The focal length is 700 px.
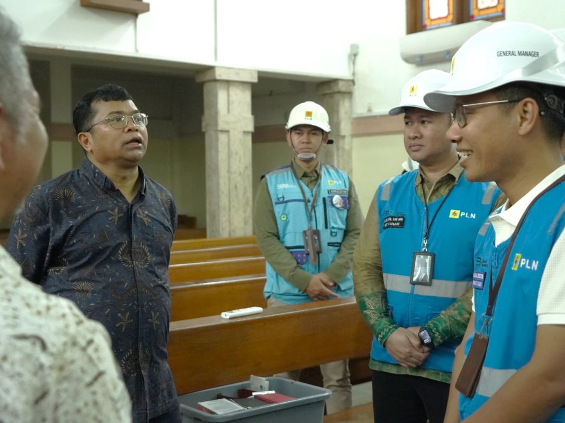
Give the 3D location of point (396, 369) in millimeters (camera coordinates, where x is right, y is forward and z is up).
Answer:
(367, 2237, -511)

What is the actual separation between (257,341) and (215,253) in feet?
9.63

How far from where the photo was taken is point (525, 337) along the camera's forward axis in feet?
4.16

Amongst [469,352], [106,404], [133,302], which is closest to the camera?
[106,404]

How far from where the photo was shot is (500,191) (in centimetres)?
220

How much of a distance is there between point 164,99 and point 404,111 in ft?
38.9

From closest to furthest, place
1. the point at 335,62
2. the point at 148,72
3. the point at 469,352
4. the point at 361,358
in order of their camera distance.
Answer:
the point at 469,352, the point at 361,358, the point at 335,62, the point at 148,72

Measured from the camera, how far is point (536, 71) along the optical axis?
1369mm

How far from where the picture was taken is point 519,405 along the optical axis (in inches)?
48.8

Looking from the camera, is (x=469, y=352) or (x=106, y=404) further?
(x=469, y=352)

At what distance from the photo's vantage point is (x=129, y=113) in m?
2.41

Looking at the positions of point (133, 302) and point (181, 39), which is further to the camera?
point (181, 39)

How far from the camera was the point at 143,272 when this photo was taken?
7.16 feet

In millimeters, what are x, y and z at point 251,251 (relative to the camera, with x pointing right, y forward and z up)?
(-272, 6186, -354)

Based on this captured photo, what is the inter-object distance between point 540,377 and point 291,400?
1349 millimetres

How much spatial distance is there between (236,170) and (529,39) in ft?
23.6

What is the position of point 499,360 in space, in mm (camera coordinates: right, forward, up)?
(407, 1303, -280)

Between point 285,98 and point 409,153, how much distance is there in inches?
361

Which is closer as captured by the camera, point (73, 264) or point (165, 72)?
point (73, 264)

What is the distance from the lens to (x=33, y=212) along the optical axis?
2162 millimetres

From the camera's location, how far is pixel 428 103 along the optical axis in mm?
1679

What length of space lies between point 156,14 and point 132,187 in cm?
572

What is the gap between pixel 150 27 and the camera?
7.59 meters
